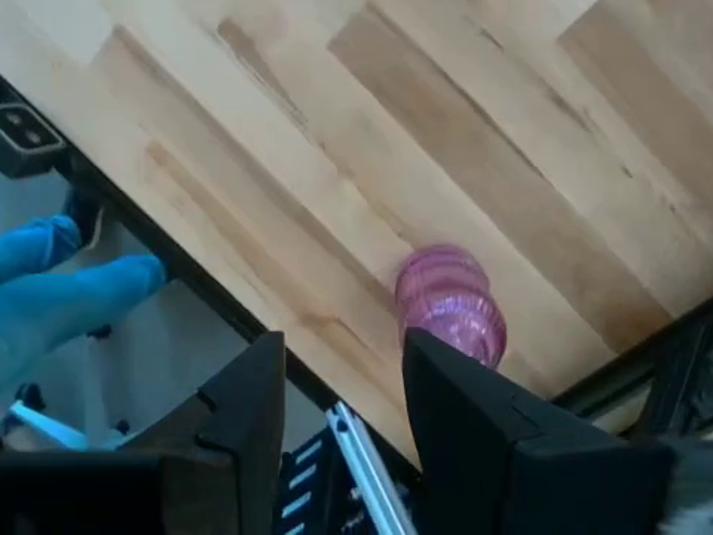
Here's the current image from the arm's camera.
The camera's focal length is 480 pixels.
gripper pushed 30 centimetres where it points... still short of the ribbed pink vase located at x=443, y=296? Answer yes or no.
no

sideways move needed to align with the ribbed pink vase located at x=443, y=296? I need it in centimeters. Roughly is fine.
7 centimetres right

